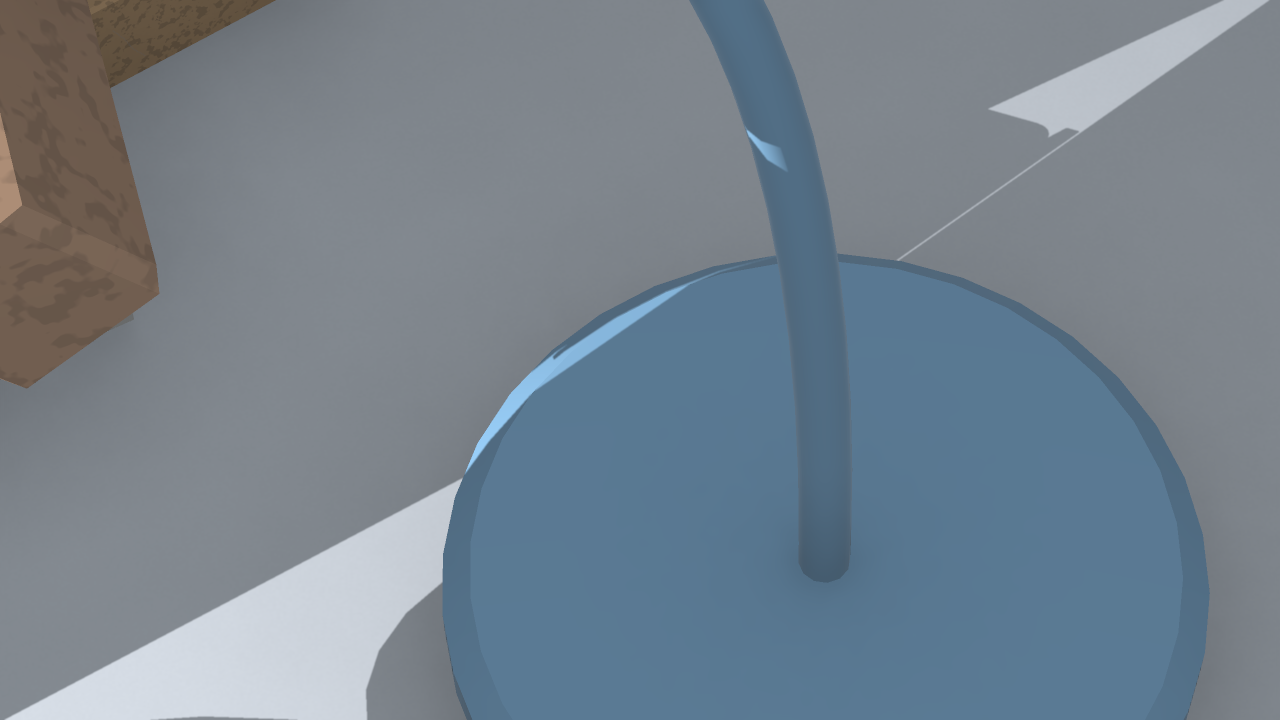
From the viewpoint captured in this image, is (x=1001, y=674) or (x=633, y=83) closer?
(x=1001, y=674)

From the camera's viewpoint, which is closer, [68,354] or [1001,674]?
[68,354]

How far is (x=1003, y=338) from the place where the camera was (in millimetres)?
620

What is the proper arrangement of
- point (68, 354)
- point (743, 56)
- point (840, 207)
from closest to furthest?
point (68, 354) < point (743, 56) < point (840, 207)

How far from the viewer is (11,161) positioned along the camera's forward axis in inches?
15.05

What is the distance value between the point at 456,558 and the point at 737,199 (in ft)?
0.32

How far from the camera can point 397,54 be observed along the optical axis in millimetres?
676

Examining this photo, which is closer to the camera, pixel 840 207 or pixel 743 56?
pixel 743 56

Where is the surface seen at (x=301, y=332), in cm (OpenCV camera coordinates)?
(-6.1, -0.5, 64.4)

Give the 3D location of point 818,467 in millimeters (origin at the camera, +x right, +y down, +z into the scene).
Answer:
(28, 17, 562)

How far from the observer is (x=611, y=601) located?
1.949 ft

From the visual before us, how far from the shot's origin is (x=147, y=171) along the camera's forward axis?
0.66 meters

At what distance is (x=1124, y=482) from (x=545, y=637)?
0.10 metres

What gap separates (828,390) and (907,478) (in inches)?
2.67

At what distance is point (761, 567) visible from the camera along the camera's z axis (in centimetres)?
59.7

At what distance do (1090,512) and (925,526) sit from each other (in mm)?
28

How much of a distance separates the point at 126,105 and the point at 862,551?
17.2cm

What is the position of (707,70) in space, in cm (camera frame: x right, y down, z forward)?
(1.3, -5.5, 67.3)

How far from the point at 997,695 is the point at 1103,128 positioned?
0.13m

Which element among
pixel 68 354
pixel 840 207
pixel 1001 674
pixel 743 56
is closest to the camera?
pixel 68 354

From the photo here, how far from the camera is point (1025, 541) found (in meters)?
0.60

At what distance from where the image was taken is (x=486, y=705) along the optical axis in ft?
1.93

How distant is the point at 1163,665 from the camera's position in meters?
0.59
